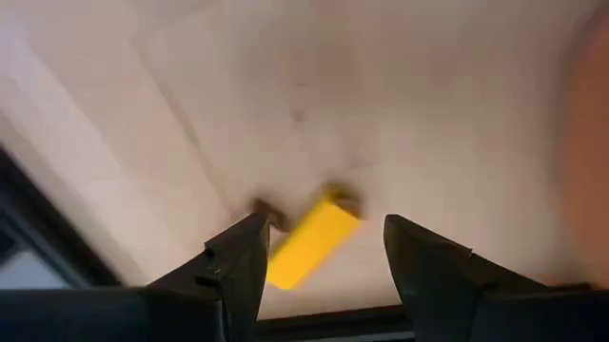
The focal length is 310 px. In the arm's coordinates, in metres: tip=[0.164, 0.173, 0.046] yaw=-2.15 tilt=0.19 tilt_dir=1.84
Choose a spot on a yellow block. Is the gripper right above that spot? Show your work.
Yellow block: at (328, 223)
Where the gripper would land: (341, 160)
Gap right in the image: about -0.004 m
Gap up in the image: about -0.030 m
Image right, in the arm's axes = (cos(yaw), sin(yaw)) = (cos(-2.15), sin(-2.15)) = (-0.547, -0.837)
Image up, in the arm's axes = (-sin(yaw), cos(yaw)) = (0.837, -0.547)
Move = gap right * image right + gap up * image up = -0.004 * (-0.547, -0.837) + (-0.030) * (0.837, -0.547) = (-0.023, 0.020) m
Goal = tip + move = (0.164, 0.173) + (-0.023, 0.020) = (0.141, 0.193) m
Distance to move = sqrt((-0.023)^2 + 0.020^2) = 0.030 m
Lined up (within 0.02 m)? 0.030 >= 0.02, so no
